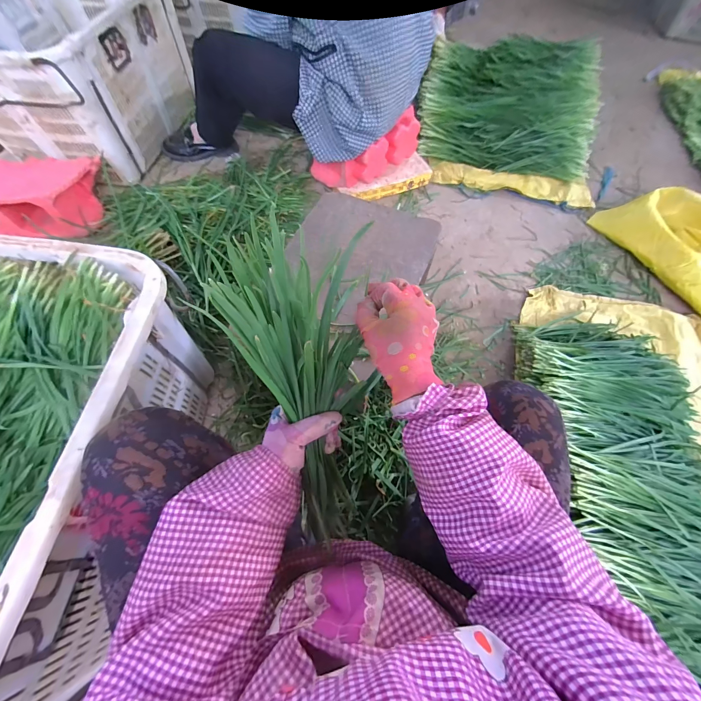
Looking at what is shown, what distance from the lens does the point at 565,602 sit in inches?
9.48

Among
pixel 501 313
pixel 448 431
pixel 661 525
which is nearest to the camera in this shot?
pixel 448 431

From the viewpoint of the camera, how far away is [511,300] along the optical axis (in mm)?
882

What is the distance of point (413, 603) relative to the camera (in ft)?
0.909

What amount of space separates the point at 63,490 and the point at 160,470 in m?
0.103

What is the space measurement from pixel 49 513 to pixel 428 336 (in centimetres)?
42.4

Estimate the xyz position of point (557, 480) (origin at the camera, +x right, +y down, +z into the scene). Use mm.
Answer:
(228, 143, 342)

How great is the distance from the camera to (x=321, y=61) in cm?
71.8

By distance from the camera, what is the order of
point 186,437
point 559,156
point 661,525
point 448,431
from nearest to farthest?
point 448,431
point 186,437
point 661,525
point 559,156

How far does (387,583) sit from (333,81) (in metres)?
0.966

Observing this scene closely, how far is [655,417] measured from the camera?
664 mm

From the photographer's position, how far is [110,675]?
0.784 ft

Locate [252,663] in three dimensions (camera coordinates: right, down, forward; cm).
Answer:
(-8.2, 26.3, 26.1)

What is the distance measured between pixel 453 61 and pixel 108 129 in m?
1.275

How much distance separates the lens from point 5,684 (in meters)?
0.299

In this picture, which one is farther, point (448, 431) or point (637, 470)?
point (637, 470)

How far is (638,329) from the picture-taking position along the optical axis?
82.8 centimetres

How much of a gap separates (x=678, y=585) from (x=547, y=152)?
1.180m

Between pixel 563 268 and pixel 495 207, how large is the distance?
0.301 metres

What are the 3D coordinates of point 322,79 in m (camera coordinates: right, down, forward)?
(-0.066, -0.638, 0.730)

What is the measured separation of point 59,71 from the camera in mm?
729

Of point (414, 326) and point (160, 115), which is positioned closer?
point (414, 326)

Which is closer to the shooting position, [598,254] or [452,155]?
[598,254]
